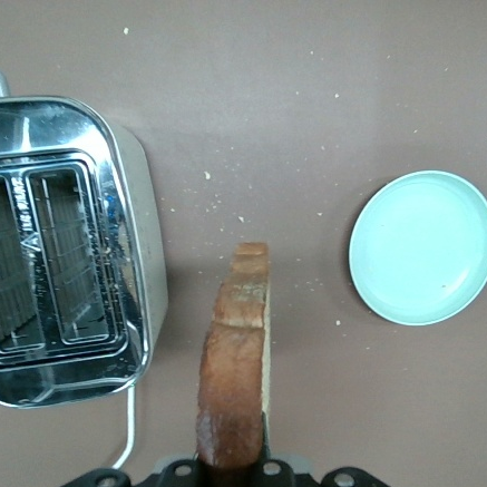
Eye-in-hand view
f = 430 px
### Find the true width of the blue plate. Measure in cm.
19.9 cm

